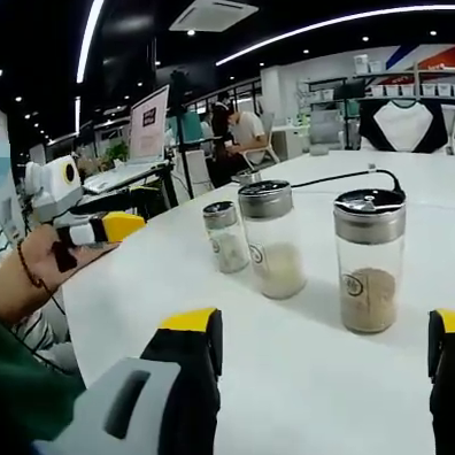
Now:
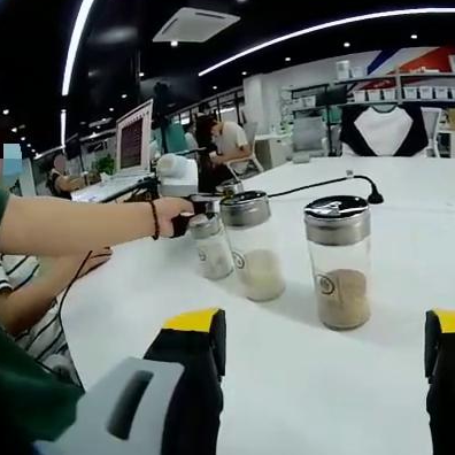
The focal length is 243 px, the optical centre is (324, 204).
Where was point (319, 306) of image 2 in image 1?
[343, 307]
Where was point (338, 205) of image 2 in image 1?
[371, 199]
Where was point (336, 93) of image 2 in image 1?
[354, 87]
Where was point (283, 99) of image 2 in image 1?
[300, 91]
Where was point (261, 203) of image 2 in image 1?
[283, 194]
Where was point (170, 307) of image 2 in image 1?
[179, 300]
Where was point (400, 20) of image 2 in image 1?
[419, 15]
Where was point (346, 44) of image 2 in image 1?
[365, 38]
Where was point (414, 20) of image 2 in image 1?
[433, 16]
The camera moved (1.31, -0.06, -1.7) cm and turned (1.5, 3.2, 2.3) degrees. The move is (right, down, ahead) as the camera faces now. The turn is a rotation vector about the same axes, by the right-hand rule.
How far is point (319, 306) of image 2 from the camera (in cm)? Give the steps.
Same point in image 1: (343, 307)
Lens distortion: too large to triangulate
Estimated depth: about 21.6 cm
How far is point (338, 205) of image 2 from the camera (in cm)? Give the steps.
Same point in image 1: (371, 199)
Lens distortion: small
With the camera's turn undone = (371, 199) rotated by (-1.5, -3.2, -2.3) degrees = (357, 204)
Disparity in x = 357 - 338 = 19 px
Pixels from centre = 357 - 324 = 33 px
Depth = (focal length * move right - pixels from centre * move ahead) / disparity = (243 * 1.31 - 33 * (-1.7)) / 19 = (318.33 - (-56.1)) / 19 = 374.43 / 19 = 19.7 cm
